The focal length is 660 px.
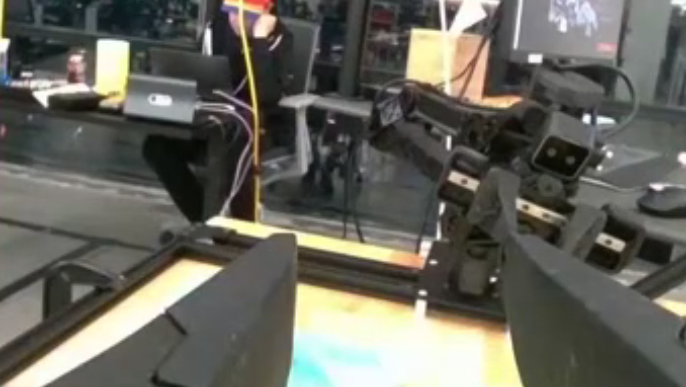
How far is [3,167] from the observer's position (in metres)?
3.92

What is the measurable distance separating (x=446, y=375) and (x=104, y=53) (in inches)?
77.74

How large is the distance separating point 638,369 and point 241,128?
2346 millimetres

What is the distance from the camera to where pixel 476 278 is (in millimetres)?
776

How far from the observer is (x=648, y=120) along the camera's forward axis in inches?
133.34

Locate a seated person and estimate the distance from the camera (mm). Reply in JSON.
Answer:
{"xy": [237, 57], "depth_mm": 2515}

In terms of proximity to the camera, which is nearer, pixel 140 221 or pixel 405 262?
pixel 405 262

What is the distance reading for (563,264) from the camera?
0.307 feet

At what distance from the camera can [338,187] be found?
3527 mm

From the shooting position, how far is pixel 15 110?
2.22m

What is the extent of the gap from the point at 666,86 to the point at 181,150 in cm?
247.4

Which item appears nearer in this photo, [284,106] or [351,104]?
[351,104]

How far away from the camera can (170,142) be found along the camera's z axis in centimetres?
245.6

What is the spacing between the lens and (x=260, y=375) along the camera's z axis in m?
0.08

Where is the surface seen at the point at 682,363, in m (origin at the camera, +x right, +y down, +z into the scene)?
(0.033, 0.017, 0.065)

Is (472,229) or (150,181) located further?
(150,181)

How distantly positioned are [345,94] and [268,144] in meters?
1.54

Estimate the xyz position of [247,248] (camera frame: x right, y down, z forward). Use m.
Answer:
(-0.125, 0.071, 0.871)
